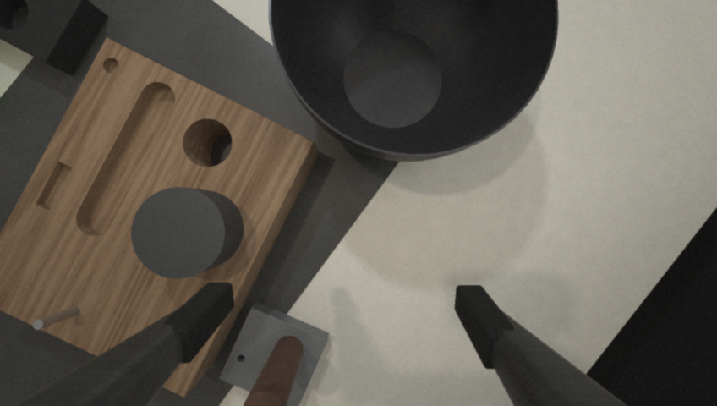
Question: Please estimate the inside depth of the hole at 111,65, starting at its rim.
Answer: Roughly 0.5 centimeters

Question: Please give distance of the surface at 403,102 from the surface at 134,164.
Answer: Roughly 21.3 centimeters

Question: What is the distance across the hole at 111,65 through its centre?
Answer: Roughly 1.1 centimeters

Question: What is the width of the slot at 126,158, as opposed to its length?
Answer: Roughly 2.4 centimeters

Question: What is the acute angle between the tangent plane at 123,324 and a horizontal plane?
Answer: Roughly 0°

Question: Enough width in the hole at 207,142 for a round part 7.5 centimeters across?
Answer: No

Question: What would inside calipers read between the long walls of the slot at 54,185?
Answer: Roughly 1.0 centimeters

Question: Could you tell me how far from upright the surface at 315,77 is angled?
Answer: Roughly 38°

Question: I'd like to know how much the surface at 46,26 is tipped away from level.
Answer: Roughly 0°

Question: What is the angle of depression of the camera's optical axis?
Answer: Roughly 88°

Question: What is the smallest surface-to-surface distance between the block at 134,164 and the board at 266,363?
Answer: Roughly 0.9 centimeters

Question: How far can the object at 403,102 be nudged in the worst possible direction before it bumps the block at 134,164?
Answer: Roughly 1.4 centimeters

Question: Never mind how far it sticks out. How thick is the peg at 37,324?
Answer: Roughly 0.6 centimeters

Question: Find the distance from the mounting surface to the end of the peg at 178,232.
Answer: Roughly 3.0 centimeters

